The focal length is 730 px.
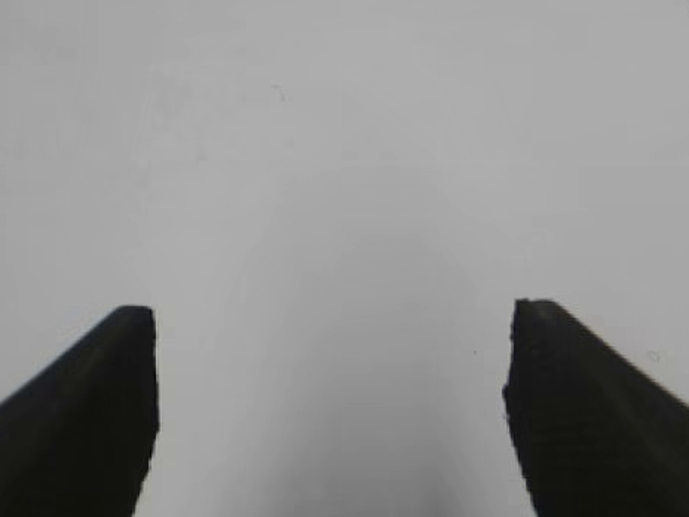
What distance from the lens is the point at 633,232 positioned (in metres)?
0.428

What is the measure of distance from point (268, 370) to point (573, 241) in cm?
19.0

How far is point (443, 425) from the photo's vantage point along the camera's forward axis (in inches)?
14.27

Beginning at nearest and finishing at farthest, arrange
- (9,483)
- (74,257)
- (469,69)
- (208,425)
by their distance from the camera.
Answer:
(9,483) → (208,425) → (74,257) → (469,69)

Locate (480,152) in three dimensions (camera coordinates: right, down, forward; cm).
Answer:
(8.6, -6.7, 45.5)

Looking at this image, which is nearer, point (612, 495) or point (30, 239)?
point (612, 495)

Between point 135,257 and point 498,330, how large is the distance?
20.1 cm

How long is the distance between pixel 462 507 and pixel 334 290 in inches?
4.93

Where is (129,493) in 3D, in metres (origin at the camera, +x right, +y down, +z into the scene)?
(-0.031, 0.034, 0.109)

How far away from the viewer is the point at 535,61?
0.501m

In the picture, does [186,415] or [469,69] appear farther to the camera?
[469,69]

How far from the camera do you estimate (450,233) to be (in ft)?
1.382

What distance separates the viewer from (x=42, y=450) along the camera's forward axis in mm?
79

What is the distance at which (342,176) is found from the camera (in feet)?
1.446

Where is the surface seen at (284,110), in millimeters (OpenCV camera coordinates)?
(-39, -96, 466)

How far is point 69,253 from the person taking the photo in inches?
15.87

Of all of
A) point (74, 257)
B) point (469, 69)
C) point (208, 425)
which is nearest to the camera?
point (208, 425)

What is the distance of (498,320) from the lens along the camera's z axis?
15.50 inches

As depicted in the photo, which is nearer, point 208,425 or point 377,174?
point 208,425

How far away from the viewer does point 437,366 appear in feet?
1.241

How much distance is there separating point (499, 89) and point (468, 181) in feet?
0.276

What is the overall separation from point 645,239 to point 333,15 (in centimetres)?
26.2

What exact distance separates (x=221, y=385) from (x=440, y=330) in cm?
11.6
